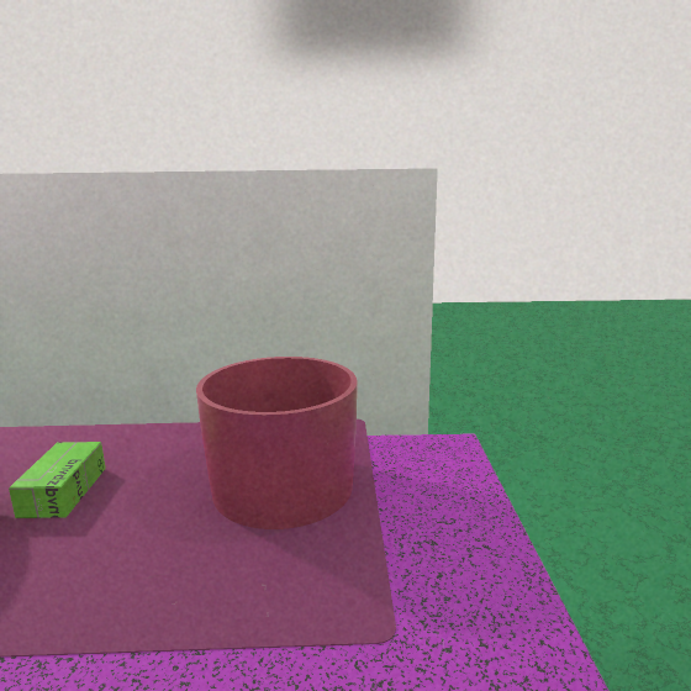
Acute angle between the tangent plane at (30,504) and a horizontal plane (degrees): 90
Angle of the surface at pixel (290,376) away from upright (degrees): 2
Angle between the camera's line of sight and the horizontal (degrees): 17
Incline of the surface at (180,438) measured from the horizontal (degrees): 0
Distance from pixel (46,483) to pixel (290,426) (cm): 21
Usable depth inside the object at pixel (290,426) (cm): 10
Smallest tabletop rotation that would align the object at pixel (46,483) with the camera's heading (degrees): 0
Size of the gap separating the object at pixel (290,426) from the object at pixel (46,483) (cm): 11
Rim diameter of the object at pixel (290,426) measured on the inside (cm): 12
